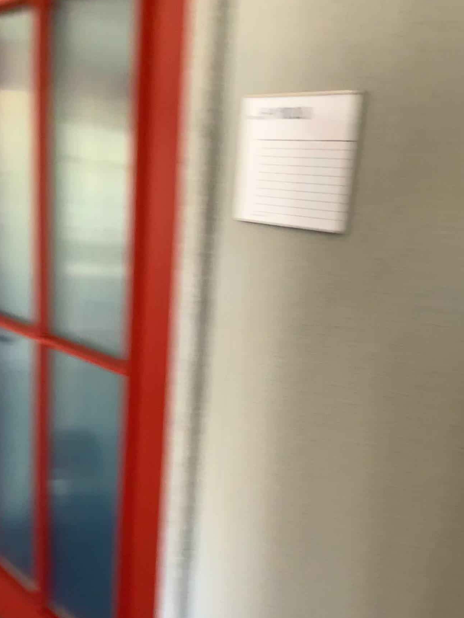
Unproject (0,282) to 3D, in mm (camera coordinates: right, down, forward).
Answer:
(-802, -91, 1994)

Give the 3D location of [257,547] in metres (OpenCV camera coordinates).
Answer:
(0.05, 0.46, 1.11)

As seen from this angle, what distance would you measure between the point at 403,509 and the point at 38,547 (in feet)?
4.49

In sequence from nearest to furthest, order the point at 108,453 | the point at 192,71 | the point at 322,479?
the point at 322,479, the point at 192,71, the point at 108,453

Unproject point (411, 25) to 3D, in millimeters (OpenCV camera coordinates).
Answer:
(250, -394, 801)

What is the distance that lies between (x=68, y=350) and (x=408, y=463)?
1.03 metres

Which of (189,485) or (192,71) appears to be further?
(189,485)

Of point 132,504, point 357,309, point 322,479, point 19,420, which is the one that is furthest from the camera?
point 19,420

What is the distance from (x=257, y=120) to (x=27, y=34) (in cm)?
131

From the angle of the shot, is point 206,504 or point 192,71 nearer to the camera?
point 192,71

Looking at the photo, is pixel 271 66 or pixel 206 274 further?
pixel 206 274

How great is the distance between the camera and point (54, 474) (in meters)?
1.74

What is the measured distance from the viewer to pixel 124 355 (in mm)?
1350

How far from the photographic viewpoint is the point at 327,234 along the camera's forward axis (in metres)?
0.93

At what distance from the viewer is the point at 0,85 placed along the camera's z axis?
75.2 inches

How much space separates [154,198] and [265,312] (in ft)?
1.25

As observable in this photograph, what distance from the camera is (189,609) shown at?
1.25m

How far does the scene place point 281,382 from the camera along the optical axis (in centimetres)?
102

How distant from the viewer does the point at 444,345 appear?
0.83 m

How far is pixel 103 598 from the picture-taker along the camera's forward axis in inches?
63.4

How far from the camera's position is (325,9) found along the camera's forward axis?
0.88 metres

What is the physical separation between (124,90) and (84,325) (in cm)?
107

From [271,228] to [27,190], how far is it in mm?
1284
